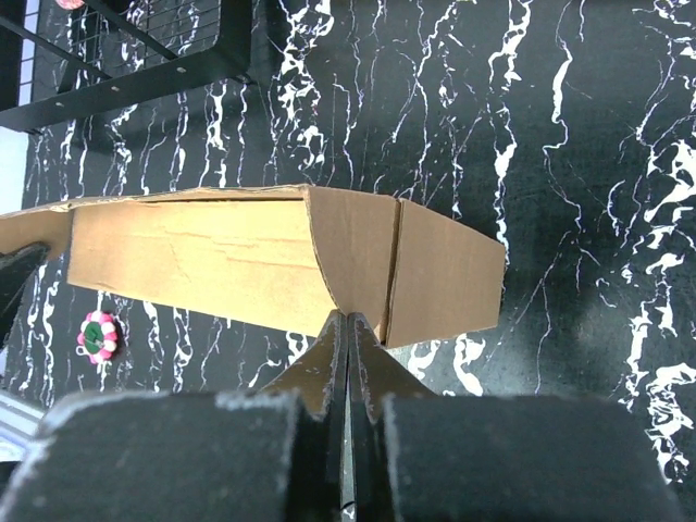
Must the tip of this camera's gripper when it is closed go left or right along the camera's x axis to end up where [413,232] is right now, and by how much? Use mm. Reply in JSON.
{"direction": "right", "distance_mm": 27}

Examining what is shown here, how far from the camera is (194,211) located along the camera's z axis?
220 mm

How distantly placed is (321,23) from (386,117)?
0.131 metres

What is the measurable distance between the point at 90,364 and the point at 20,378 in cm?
17.8

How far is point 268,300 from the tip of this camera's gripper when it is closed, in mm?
51

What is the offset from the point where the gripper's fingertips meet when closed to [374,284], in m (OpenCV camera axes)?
(0.010, -0.013, 0.005)

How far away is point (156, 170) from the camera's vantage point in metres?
0.530

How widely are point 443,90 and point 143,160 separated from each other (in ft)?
1.269

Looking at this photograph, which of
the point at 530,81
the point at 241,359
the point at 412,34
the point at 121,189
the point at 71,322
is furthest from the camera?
the point at 71,322

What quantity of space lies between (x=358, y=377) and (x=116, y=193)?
1.903 feet

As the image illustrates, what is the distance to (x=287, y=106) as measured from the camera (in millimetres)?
444

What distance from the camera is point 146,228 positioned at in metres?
0.251

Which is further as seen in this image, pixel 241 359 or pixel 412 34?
pixel 241 359

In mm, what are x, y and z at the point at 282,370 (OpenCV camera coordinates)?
(-72, 107, 435)

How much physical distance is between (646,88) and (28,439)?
0.851m

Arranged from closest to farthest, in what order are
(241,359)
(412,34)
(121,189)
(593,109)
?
(593,109), (412,34), (241,359), (121,189)

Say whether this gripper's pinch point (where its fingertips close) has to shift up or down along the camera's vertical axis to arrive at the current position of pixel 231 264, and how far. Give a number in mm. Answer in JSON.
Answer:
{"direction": "up", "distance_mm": 20}

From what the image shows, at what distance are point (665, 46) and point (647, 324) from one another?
0.651ft

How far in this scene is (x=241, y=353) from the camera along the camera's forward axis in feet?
1.502

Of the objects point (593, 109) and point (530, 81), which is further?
point (530, 81)

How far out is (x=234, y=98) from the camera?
47.7 cm

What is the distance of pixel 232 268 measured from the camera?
0.654 feet

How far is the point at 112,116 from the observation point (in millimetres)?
572

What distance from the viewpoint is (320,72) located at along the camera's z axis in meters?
0.428

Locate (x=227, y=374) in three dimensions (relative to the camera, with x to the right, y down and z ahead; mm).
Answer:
(-137, 119, 466)

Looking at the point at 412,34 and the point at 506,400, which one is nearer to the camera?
the point at 506,400

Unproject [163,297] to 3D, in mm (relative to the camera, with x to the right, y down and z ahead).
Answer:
(-104, 17, 234)
